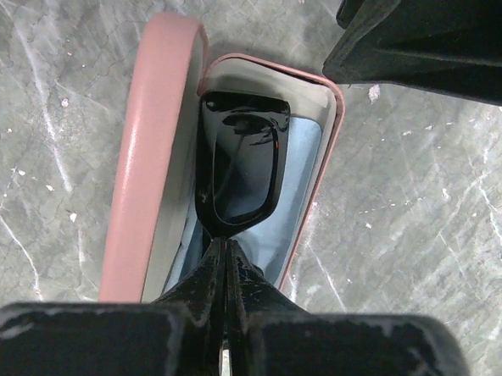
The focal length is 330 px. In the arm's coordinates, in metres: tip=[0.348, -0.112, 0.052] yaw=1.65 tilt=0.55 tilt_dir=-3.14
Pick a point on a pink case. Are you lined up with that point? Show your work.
Pink case: pixel (171, 34)
Spot straight below the gripper: (231, 238)
Offset right in the picture ≈ -0.018 m
Offset up in the picture ≈ 0.081 m
Picture right, in the arm's axes = (cos(yaw), sin(yaw)) = (cos(1.65), sin(1.65)) = (-0.079, 0.997)
Picture up, in the arm's axes = (-sin(yaw), cos(yaw)) = (-0.997, -0.079)
Move = offset right * picture right + offset up * picture up = -0.018 * (-0.079, 0.997) + 0.081 * (-0.997, -0.079) = (-0.079, -0.024) m
Goal = tip + move = (0.348, -0.112) + (-0.079, -0.024) = (0.269, -0.136) m
Length of the move = sqrt((-0.079)^2 + (-0.024)^2) = 0.083 m
Lined up (within 0.02 m)? 0.083 >= 0.02, so no
